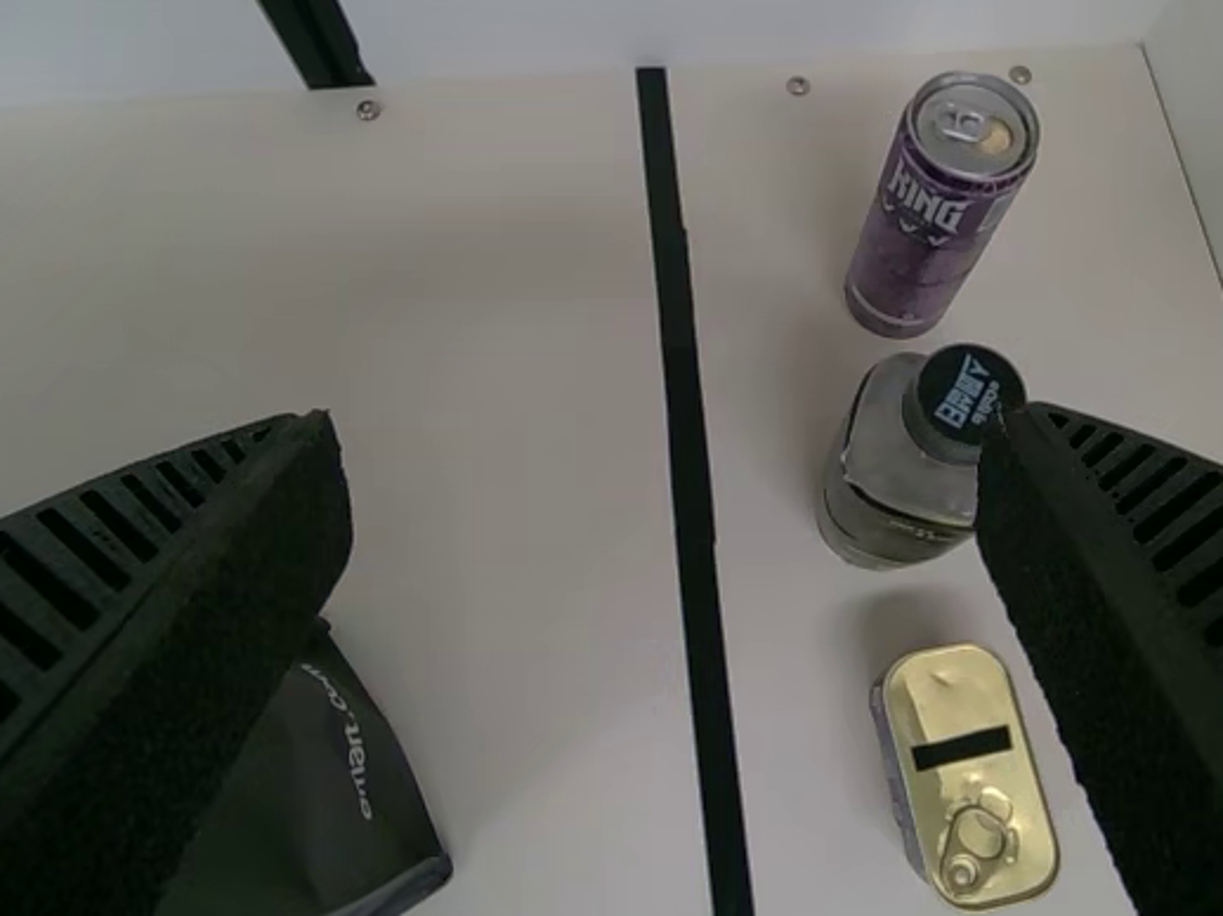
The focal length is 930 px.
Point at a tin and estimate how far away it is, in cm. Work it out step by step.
Location: (964, 773)
Endpoints: (893, 794), (1033, 760)
Size in the image = √((1033 - 893)² + (794 - 760)²) = 144 px
True size ≈ 6.0 cm
Distance = focal length · true size / size in the image = 930 · 6.0 / 144 = 38.8 cm
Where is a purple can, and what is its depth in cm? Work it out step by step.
Location: (936, 211)
Endpoints: (881, 177), (992, 233)
Size in the image = √((992 - 881)² + (233 - 177)²) = 124 px
True size ≈ 5.4 cm
Distance = focal length · true size / size in the image = 930 · 5.4 / 124 = 40.5 cm
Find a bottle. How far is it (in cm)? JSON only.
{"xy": [903, 473], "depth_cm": 34.0}
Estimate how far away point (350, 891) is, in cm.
35.7
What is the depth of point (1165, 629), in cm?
7.2
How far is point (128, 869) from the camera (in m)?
0.068
